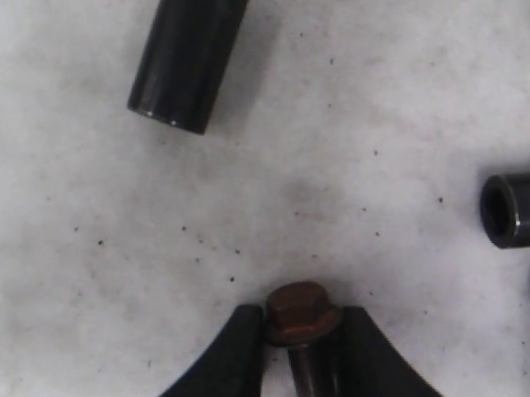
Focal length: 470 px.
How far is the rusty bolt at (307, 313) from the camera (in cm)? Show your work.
True size ≈ 1.7 cm
Opposite edges: (268, 315), (341, 313)
Apparent size = sqrt((341 - 268)^2 + (315 - 313)^2) = 73 px
Distance from the camera = focal length * true size / apparent size = 470 * 1.7 / 73 = 10.9 cm
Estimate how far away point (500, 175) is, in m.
0.107
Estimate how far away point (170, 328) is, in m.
0.118
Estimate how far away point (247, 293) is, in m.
0.118
